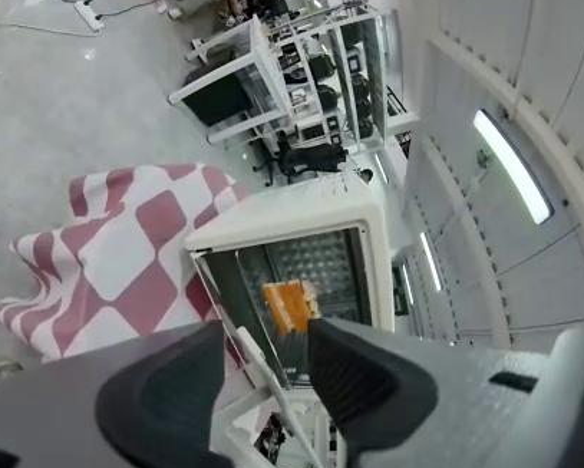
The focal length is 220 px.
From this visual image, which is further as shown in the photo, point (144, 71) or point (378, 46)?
point (378, 46)

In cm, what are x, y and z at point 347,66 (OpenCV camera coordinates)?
(67.0, -184.0, 200.4)

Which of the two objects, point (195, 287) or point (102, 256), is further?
point (195, 287)

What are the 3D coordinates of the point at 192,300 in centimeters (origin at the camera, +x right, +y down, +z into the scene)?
(-14.5, 10.2, 29.6)

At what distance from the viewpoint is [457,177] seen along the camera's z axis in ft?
10.053

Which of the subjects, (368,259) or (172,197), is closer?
(368,259)

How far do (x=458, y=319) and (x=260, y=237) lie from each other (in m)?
5.156

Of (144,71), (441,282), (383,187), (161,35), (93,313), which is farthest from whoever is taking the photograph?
(383,187)

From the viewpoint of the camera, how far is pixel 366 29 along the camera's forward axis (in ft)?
5.896

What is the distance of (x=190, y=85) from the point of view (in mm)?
1195

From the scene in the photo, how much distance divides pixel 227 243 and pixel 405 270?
5580 millimetres

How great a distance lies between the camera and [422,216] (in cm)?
464.8

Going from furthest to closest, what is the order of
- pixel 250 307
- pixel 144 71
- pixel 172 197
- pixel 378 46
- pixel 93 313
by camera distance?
pixel 378 46 → pixel 144 71 → pixel 250 307 → pixel 172 197 → pixel 93 313

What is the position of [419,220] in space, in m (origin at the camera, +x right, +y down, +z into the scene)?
(2.954, -0.281, 4.697)

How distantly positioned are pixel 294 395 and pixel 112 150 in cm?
121.7

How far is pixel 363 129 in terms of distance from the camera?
2.919 m

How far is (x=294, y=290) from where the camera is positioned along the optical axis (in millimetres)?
332

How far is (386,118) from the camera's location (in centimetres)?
270.7

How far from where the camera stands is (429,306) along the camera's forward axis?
4527mm

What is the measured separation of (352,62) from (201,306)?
278.2 centimetres

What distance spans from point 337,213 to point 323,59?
2.607m

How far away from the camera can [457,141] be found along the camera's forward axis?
271.3 centimetres

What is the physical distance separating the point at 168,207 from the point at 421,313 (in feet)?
18.632
